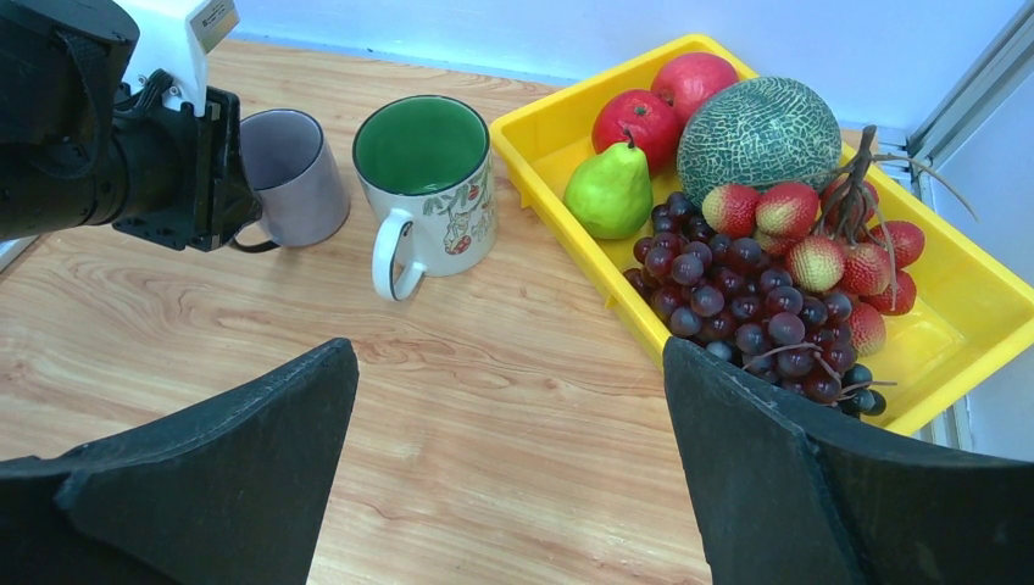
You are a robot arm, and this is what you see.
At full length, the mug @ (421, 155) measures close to 14.5 centimeters.
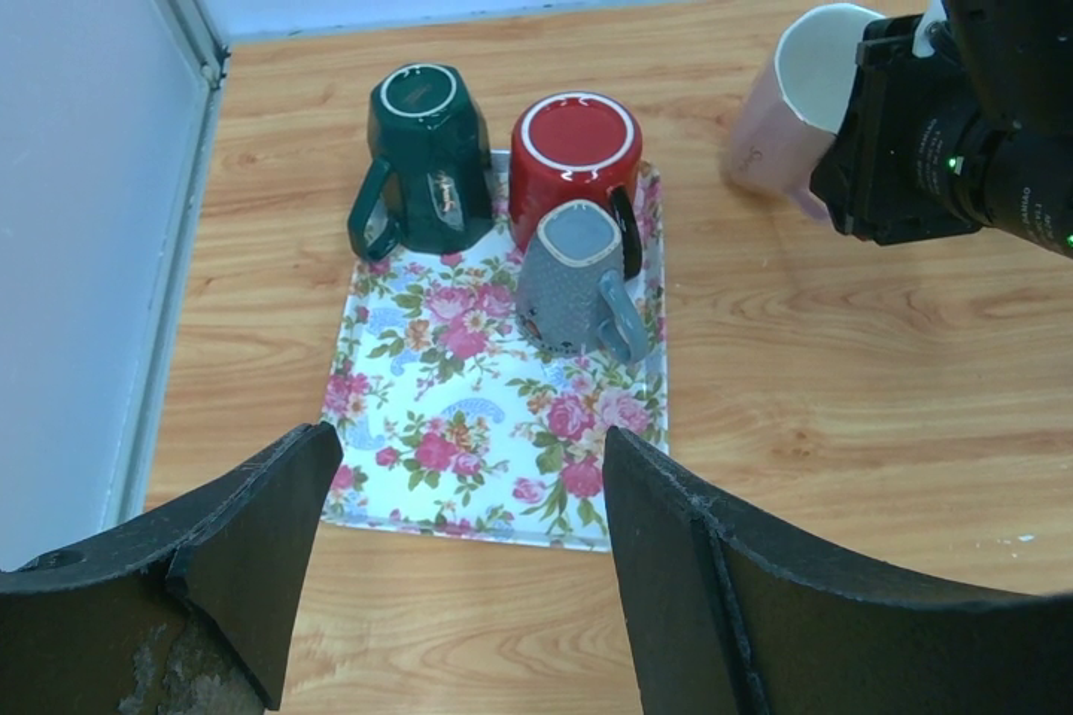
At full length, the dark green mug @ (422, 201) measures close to 12.4 centimeters.
